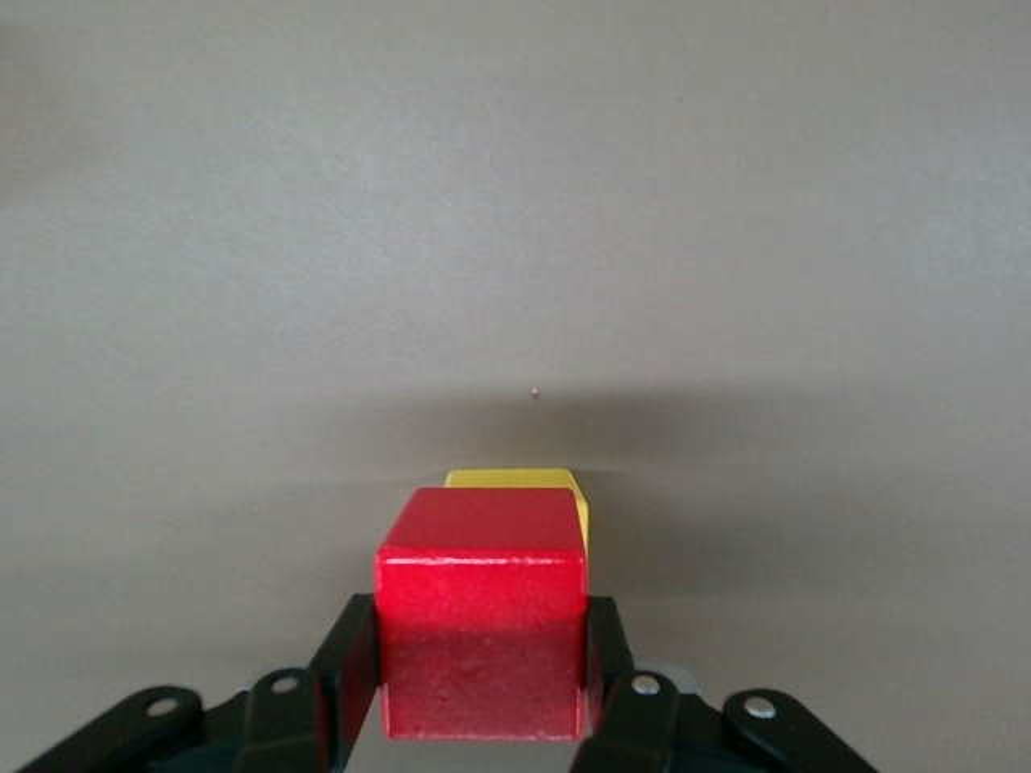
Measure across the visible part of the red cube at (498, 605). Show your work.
True size ≈ 5.0 cm
Edge pixels: (376, 611), (587, 602)
Apparent size = sqrt((587 - 376)^2 + (611 - 602)^2) = 211 px
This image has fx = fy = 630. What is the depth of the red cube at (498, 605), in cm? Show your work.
Distance = focal length * true size / apparent size = 630 * 5.0 / 211 = 14.9 cm
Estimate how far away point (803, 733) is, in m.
0.100
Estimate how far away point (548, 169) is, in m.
0.238
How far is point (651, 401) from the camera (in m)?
0.253
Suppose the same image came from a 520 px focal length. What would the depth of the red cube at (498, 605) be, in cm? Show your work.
Distance = focal length * true size / apparent size = 520 * 5.0 / 211 = 12.3 cm
